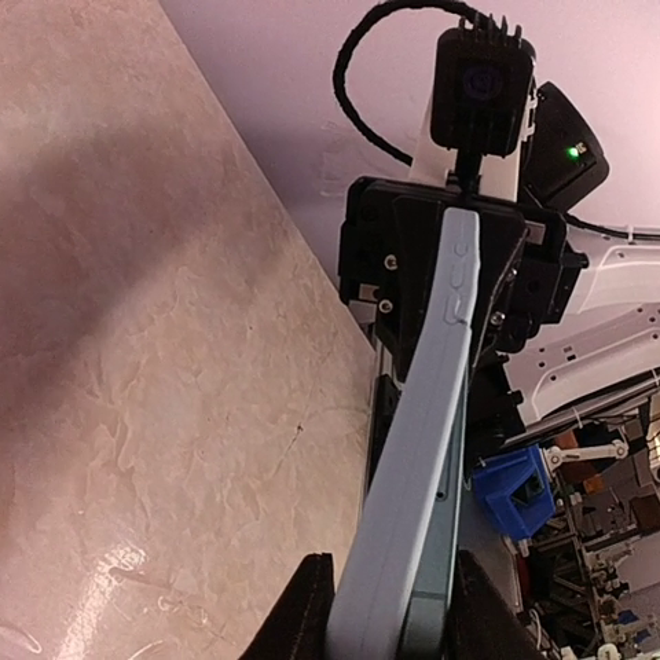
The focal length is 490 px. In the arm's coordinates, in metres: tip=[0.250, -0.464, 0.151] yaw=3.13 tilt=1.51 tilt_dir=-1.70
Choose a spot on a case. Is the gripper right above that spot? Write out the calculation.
Case: at (414, 455)
Going straight down, the gripper lands at: (57, 621)
Offset right in the picture ≈ -0.023 m, after correcting for the viewing angle (in raw pixels, the point is right of the landing spot)
Offset up in the picture ≈ 0.007 m
Picture right, in the arm's axes = (cos(yaw), sin(yaw)) = (cos(3.13), sin(3.13)) = (-1.000, 0.012)
Picture up, in the arm's axes = (-sin(yaw), cos(yaw)) = (-0.012, -1.000)
Move = offset right × picture right + offset up × picture up = -0.023 × (-1.000, 0.012) + 0.007 × (-0.012, -1.000) = (0.023, -0.007) m
New position = tip + move = (0.250, -0.464) + (0.023, -0.007) = (0.273, -0.471) m
Length of the move = √(0.023² + (-0.007)²) = 0.024 m
Lined up (within 0.02 m)? 0.024 ≥ 0.02, so no
